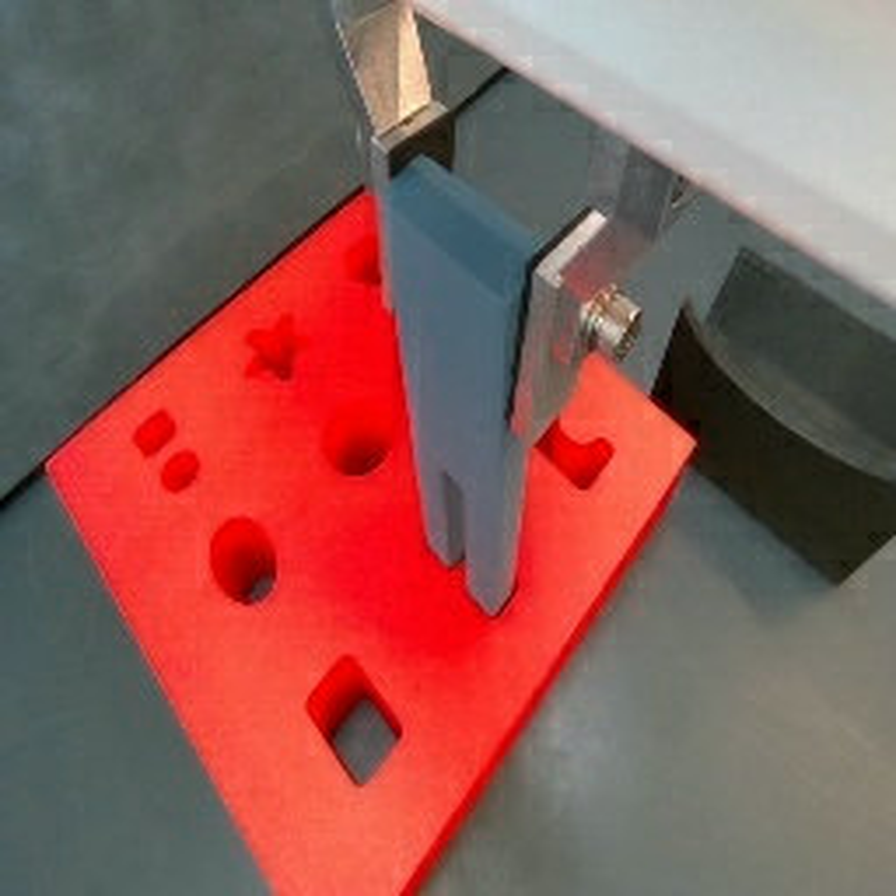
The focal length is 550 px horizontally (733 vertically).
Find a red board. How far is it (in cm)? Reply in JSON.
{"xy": [267, 446], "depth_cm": 26.8}
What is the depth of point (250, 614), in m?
0.23
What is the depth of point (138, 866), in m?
0.24
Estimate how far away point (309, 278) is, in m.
0.32
